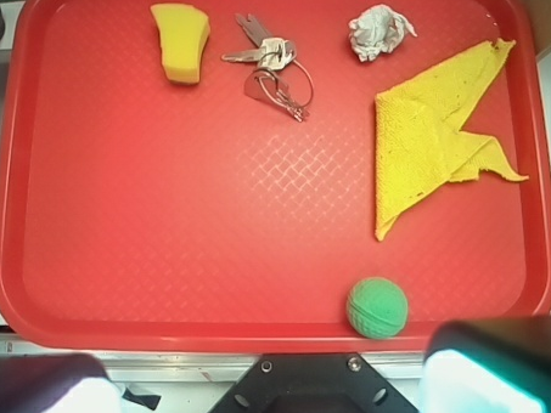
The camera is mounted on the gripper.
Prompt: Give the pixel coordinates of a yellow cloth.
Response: <431, 140>

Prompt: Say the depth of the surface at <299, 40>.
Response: 12.7 inches

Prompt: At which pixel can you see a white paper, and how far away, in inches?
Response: <381, 30>, 12.0 inches

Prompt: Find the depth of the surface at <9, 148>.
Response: 11.3 inches

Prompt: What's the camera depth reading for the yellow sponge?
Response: 11.8 inches

